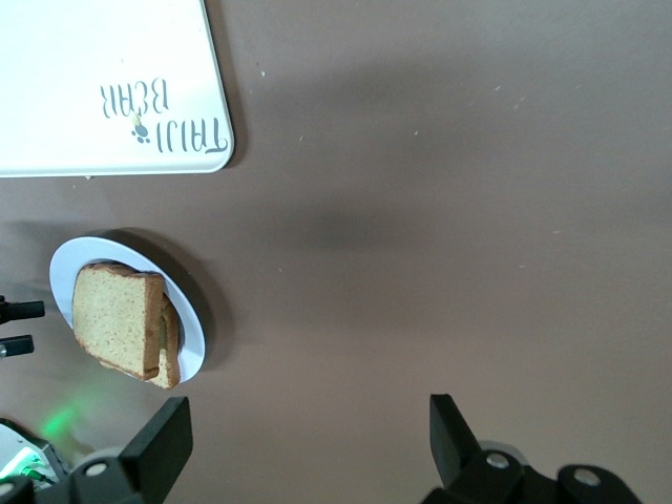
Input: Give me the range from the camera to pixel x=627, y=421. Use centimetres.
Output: It's 38.3 centimetres away.
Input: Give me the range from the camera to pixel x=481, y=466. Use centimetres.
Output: It's 10.2 centimetres away.
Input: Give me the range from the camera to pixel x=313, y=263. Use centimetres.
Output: It's 40.8 centimetres away.
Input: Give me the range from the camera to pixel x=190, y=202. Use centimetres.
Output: It's 42.0 centimetres away.
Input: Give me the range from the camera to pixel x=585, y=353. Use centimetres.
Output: It's 36.3 centimetres away.
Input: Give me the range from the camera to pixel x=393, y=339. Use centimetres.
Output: It's 42.2 centimetres away.
